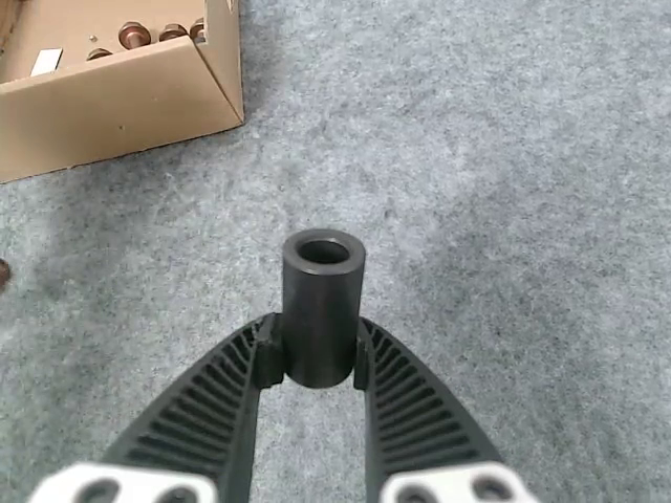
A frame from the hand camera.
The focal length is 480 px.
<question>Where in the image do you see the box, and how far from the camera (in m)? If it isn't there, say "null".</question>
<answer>x=115, y=110, 0.26 m</answer>
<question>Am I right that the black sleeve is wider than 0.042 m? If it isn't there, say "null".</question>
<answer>No</answer>
